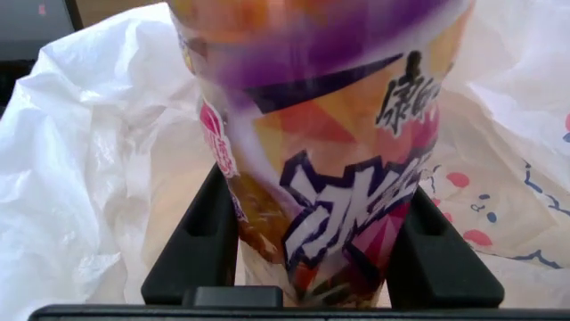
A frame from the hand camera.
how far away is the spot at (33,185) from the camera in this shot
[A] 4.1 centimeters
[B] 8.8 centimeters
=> B
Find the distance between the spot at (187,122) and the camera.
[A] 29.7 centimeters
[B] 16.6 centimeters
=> B
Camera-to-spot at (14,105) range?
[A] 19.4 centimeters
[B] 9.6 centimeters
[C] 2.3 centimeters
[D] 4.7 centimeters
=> B
